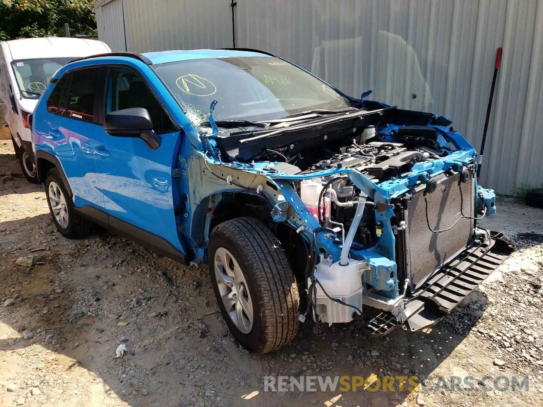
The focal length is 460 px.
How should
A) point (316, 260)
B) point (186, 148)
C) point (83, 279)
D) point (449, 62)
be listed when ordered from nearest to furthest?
point (316, 260) → point (186, 148) → point (83, 279) → point (449, 62)

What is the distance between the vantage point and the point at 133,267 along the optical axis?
4.47 metres

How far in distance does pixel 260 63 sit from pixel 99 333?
2.70 meters

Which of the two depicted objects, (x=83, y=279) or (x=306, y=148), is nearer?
(x=306, y=148)

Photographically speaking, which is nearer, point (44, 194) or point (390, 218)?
point (390, 218)

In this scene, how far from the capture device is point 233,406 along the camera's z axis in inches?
106

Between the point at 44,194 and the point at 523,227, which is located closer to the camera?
the point at 523,227

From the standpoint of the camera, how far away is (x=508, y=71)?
18.9 ft

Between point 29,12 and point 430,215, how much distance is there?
21.9 metres

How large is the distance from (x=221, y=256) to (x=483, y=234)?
2.01 meters

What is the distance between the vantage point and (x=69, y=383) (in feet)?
9.66

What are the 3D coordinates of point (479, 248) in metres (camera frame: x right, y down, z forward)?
(1.55, 0.34, 3.40)

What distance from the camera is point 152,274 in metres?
4.29

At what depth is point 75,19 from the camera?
817 inches

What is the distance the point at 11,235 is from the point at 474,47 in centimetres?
622

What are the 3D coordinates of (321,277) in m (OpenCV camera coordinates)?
(0.28, 0.42, 2.56)

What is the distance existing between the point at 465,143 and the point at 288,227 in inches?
66.8

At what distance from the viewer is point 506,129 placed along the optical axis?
593cm

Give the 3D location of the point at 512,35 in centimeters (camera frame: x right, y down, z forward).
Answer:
(298, -207, 563)

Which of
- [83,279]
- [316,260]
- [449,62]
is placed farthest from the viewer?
[449,62]

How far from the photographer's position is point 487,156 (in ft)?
20.1

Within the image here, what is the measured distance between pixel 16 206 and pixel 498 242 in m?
6.24

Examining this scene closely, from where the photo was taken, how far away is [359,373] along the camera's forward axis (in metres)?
2.90
